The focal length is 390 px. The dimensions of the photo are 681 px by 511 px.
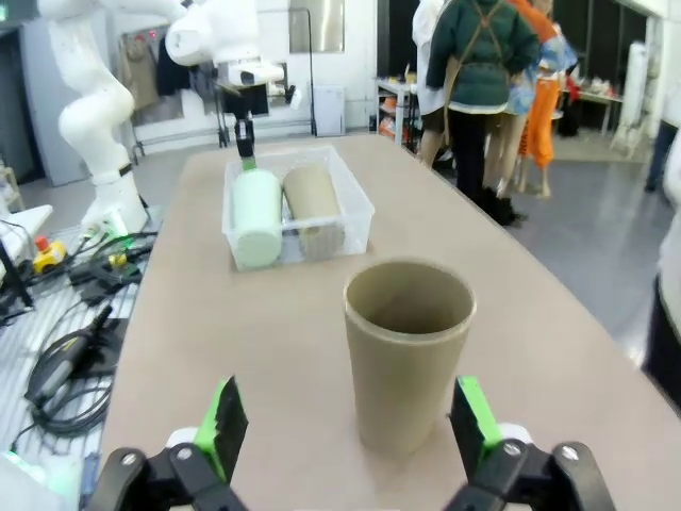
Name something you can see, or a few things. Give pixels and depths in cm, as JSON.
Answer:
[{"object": "basket", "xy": [356, 228], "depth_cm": 54.0}]

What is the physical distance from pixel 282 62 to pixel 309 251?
3639 millimetres

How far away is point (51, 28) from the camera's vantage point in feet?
1.892

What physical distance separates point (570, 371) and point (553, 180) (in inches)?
128.18

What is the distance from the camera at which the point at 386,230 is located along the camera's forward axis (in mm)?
635

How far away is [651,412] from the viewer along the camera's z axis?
30.5cm

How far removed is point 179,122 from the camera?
363.1 cm

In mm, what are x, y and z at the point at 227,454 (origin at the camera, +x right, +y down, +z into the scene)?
(-34, 56, 104)

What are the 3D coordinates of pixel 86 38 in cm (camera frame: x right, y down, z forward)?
(-59.8, -53.9, 64.6)

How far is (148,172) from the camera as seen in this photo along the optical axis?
324.8 centimetres

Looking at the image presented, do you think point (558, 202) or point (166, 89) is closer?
point (558, 202)

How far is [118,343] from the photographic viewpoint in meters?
0.589

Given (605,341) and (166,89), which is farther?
(166,89)

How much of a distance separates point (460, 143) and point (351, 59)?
2285mm

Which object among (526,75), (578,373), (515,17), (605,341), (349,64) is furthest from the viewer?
(349,64)

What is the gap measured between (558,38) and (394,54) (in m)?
2.355

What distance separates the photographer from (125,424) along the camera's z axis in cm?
32.9

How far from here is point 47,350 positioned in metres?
0.569
